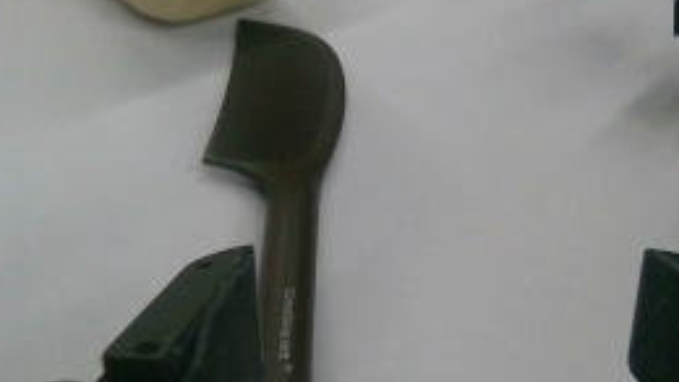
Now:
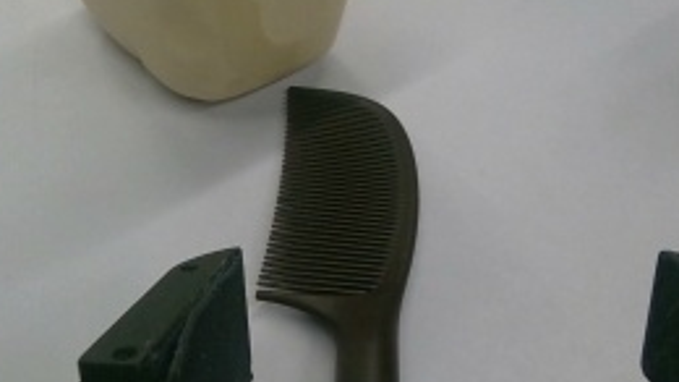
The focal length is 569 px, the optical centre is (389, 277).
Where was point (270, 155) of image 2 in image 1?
[219, 70]
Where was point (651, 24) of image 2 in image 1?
[557, 1]
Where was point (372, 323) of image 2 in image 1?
[297, 183]
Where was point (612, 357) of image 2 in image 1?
[498, 234]
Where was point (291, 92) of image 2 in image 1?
[241, 23]
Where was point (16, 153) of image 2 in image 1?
[4, 46]
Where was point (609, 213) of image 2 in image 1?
[506, 135]
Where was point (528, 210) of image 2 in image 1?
[437, 126]
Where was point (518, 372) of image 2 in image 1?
[418, 236]
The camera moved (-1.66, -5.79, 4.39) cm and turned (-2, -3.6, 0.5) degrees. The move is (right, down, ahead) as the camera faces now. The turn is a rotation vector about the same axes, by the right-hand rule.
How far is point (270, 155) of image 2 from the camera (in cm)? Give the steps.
In image 1: (219, 70)
Lens distortion: small
Corrected for the turn = (219, 70) rotated by (2, 3.6, -0.5) degrees = (253, 52)
Parallax in y = 52 − 155 = -103 px
Pixels from centre = 52 − 277 = -225 px
Depth = (focal length × move down − pixels from centre × move ahead) / parallax = (569 × (-5.79) − (-225) × 4.39) / (-103) = (-3294.51 − (-987.75)) / (-103) = -2306.76 / (-103) = 22.4 cm
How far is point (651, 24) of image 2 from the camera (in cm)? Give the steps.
In image 1: (557, 1)
Lens distortion: small
Corrected for the turn = (557, 1) rotated by (2, 3.6, -0.5) degrees = (597, -32)
Parallax in y = -32 − 24 = -56 px
Pixels from centre = -32 − 277 = -309 px
Depth = (focal length × move down − pixels from centre × move ahead) / parallax = (569 × (-5.79) − (-309) × 4.39) / (-56) = (-3294.51 − (-1356.51)) / (-56) = -1938 / (-56) = 34.6 cm
